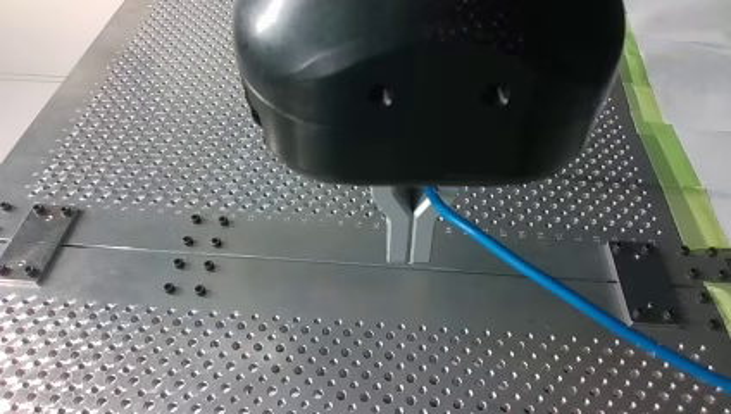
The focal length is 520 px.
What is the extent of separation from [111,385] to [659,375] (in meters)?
0.48

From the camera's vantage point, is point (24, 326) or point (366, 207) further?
point (366, 207)

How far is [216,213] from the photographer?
22.95 inches

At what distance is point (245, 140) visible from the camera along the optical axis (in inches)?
26.12

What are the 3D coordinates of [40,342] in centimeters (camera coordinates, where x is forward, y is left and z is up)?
(47.7, 30.0, -10.8)

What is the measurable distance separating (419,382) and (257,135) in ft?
1.24

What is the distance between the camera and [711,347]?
0.49m

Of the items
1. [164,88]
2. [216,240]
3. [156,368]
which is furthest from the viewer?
[164,88]

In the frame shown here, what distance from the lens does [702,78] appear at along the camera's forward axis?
786 millimetres

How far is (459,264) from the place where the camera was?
54.5 centimetres

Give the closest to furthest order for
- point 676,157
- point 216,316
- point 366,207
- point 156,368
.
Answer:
point 156,368 → point 216,316 → point 366,207 → point 676,157

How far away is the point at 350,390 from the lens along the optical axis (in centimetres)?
45.4

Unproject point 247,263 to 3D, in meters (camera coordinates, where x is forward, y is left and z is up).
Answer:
(0.539, 0.128, -0.041)

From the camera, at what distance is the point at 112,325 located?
0.49 metres

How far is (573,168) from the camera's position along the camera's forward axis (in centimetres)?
64.5

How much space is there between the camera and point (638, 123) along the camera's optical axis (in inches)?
27.71

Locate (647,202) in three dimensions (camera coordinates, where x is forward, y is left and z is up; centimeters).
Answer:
(60.9, -31.9, 2.4)

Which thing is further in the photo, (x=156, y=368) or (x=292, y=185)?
(x=292, y=185)

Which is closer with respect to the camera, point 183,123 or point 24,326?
point 24,326

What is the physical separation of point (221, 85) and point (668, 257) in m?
0.60

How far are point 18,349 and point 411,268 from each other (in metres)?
0.37

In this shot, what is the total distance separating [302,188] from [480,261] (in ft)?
0.72

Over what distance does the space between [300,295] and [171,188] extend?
0.21m
